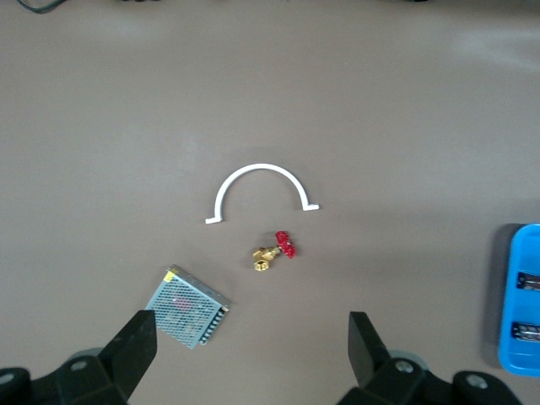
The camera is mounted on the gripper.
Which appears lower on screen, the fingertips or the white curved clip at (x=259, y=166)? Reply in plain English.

The fingertips are lower in the image.

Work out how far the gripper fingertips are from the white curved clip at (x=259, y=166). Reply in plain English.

It's 42.5 cm.

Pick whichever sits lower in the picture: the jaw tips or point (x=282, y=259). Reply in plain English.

The jaw tips are lower in the picture.

